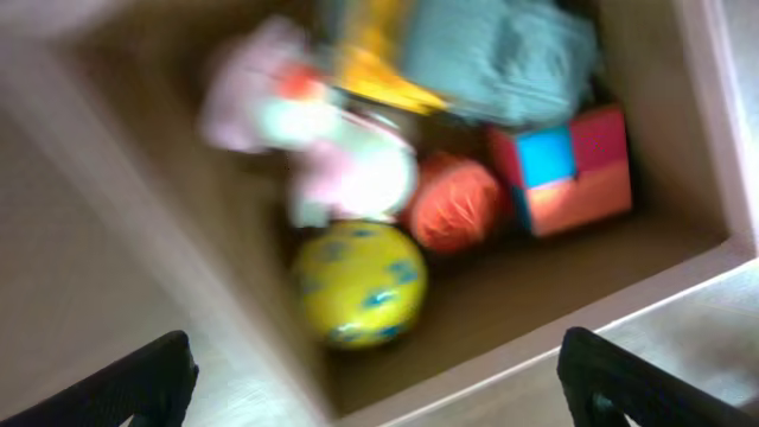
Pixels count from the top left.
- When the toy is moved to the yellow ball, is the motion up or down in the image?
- Down.
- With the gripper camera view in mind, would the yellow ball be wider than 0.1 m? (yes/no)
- No.
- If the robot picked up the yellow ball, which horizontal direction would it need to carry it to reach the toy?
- Right.
